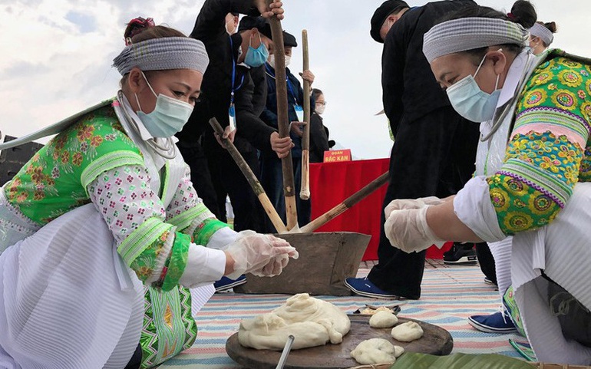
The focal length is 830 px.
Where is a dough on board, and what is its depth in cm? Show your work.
Position in the image: (295, 324)
Edges: (238, 334), (348, 317)
Size in pixels = √((348 − 238)² + (334 − 317)²) = 111 px
True size ≈ 28.7 cm
Depth = focal length × true size / size in pixels = 830 × 28.7 / 111 = 214.6 cm
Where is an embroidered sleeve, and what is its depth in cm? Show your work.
Position in the image: (543, 147)
Edges: (514, 233), (571, 61)
Size in pixels = √((571 − 514)² + (233 − 61)²) = 181 px
True size ≈ 40.9 cm
Depth = focal length × true size / size in pixels = 830 × 40.9 / 181 = 187.6 cm
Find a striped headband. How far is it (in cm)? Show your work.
Position in the image: (470, 35)
Edges: (423, 41), (526, 29)
Size in pixels = √((526 − 423)² + (41 − 29)²) = 104 px
True size ≈ 25.9 cm
Depth = focal length × true size / size in pixels = 830 × 25.9 / 104 = 206.7 cm
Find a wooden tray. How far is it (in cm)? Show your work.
Position in the image: (314, 265)
Edges: (234, 291), (368, 242)
Size in pixels = √((368 − 234)² + (291 − 242)²) = 143 px
True size ≈ 55.1 cm
Depth = focal length × true size / size in pixels = 830 × 55.1 / 143 = 319.8 cm
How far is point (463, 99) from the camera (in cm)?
211.2
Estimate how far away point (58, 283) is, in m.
1.973
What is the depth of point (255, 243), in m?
2.045
